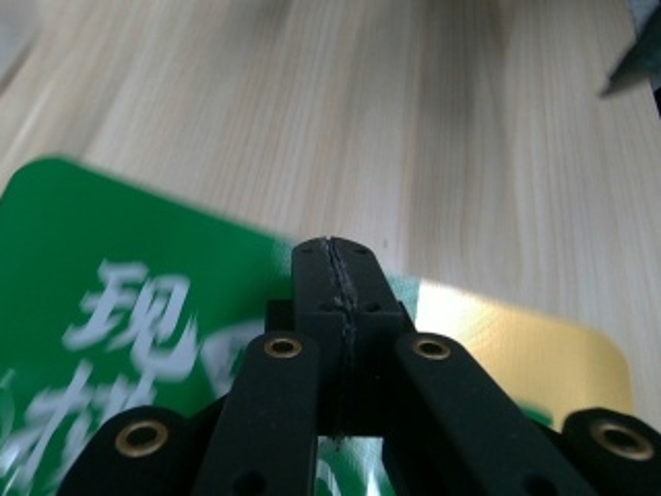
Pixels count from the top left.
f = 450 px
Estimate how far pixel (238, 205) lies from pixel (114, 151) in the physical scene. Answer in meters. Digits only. 0.039
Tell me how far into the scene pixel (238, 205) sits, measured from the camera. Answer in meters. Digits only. 0.125
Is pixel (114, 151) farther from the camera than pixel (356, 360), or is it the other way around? pixel (114, 151)
